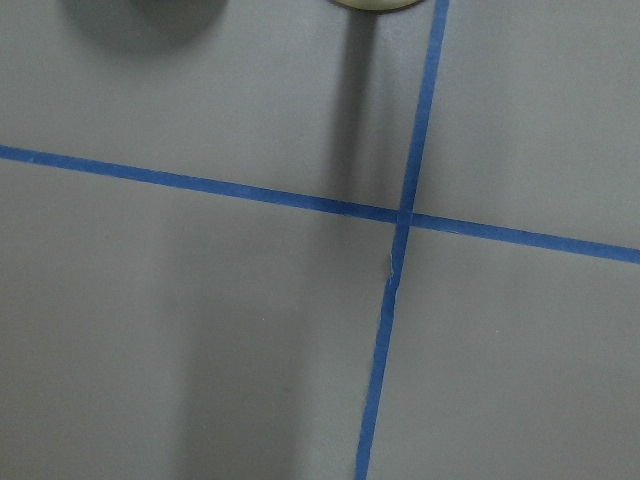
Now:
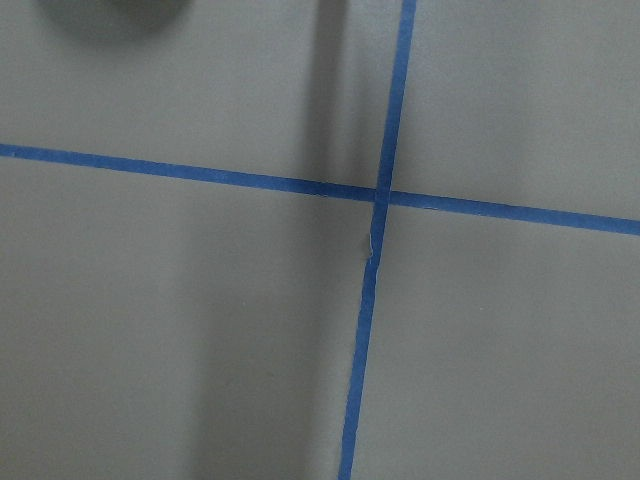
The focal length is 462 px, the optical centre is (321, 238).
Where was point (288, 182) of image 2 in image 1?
[311, 200]
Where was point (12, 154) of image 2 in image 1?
[30, 159]
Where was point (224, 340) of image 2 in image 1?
[242, 355]
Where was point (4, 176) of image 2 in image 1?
[21, 181]
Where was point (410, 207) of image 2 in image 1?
[431, 230]
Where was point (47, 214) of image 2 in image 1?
[65, 222]
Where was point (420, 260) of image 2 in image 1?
[439, 282]
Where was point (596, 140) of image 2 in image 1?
[612, 172]
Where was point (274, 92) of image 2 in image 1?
[301, 110]
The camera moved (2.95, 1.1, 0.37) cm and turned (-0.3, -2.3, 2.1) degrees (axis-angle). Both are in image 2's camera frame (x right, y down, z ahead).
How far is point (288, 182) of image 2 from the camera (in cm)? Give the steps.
Match in image 1: (311, 200)
Lens distortion: small
With the camera's turn undone = (311, 200) rotated by (0.3, 2.3, -2.1) degrees = (328, 198)
Shift in x = 328 - 288 = 40 px
Pixels from centre = 328 - 321 = 7 px
Depth = (focal length · move right - pixels from centre · move ahead) / shift = (462 · 2.95 - 7 · 0.37) / 40 = (1362.9 - 2.59) / 40 = 1360.31 / 40 = 34.0 cm
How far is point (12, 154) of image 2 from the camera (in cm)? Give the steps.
Match in image 1: (30, 159)
Lens distortion: small
With the camera's turn undone = (30, 159) rotated by (0.3, 2.3, -2.1) degrees = (52, 169)
Shift in x = 52 - 12 = 40 px
Pixels from centre = 52 - 321 = -269 px
Depth = (focal length · move right - pixels from centre · move ahead) / shift = (462 · 2.95 - (-269) · 0.37) / 40 = (1362.9 - (-99.53)) / 40 = 1462.43 / 40 = 36.6 cm
